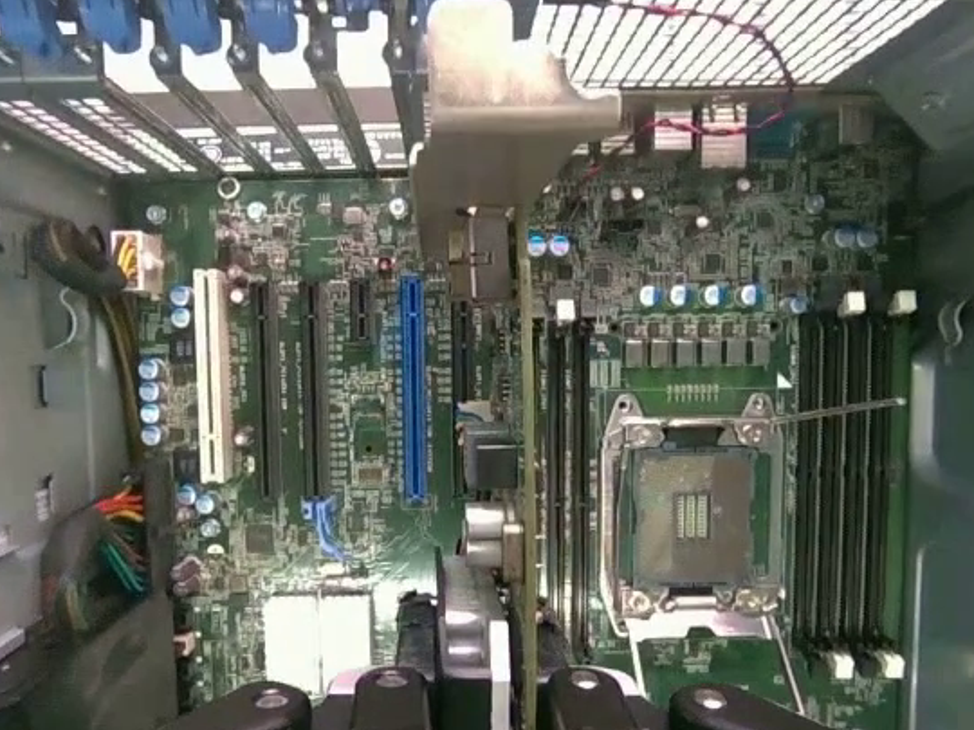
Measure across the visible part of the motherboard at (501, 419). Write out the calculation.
Physical size ≈ 31.6 cm
Edges: (143, 409), (903, 432)
Apparent size = sqrt((903 - 143)^2 + (432 - 409)^2) = 760 px
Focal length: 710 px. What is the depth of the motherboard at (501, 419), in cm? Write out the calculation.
Depth = focal length * physical size / apparent size = 710 * 31.6 / 760 = 29.5 cm
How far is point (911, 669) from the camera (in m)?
0.294
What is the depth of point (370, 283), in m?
0.287
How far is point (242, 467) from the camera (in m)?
0.297
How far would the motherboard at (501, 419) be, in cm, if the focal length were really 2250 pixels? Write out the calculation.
Depth = focal length * physical size / apparent size = 2250 * 31.6 / 760 = 93.6 cm
